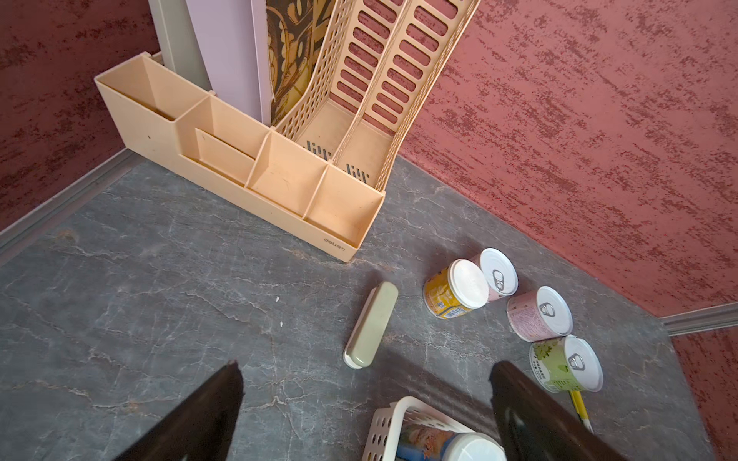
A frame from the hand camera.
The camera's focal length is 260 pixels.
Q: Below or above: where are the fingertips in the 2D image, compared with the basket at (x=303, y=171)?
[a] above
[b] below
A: b
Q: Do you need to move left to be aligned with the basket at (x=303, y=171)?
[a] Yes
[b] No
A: a
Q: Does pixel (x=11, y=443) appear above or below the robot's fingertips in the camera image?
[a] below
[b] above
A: a
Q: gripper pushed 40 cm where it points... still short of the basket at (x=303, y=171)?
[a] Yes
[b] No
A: b
